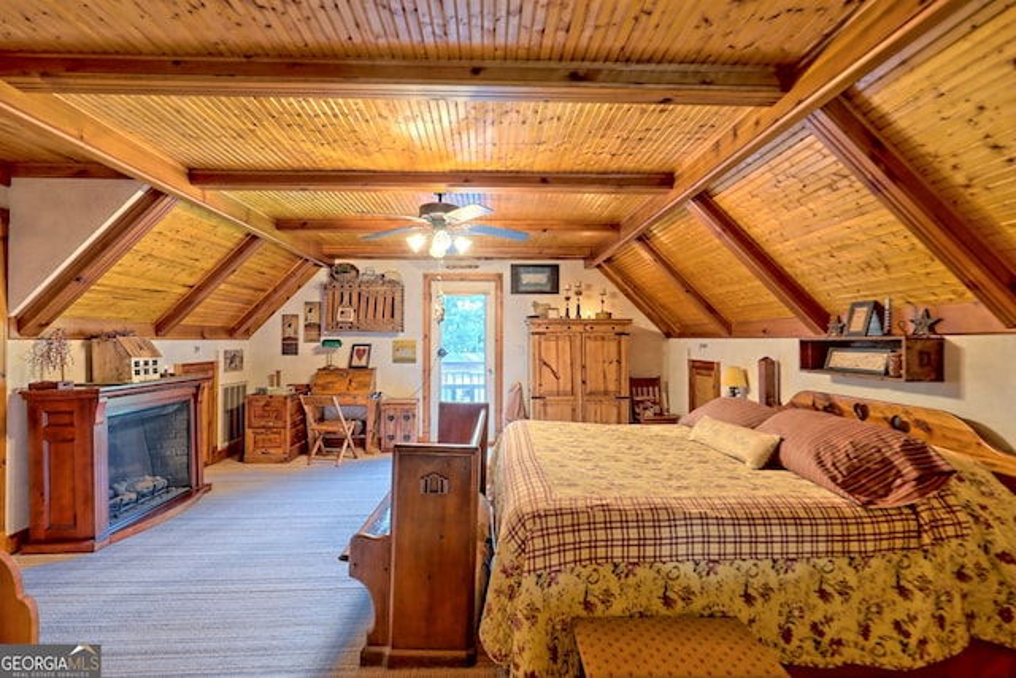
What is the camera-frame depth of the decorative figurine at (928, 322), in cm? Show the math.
Opposite edges: (909, 319), (942, 319)
Real size across the view ≈ 17.5 cm
Size in pixels = 942 - 909 = 33 px
Focal length ≈ 480 px
Depth = focal length · real size / size in pixels = 480 · 17.5 / 33 = 254.5 cm
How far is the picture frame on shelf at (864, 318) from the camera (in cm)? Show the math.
Opposite edges: (845, 321), (884, 321)
Real size across the view ≈ 23.3 cm
Size in pixels = 884 - 845 = 39 px
Depth = focal length · real size / size in pixels = 480 · 23.3 / 39 = 286.8 cm
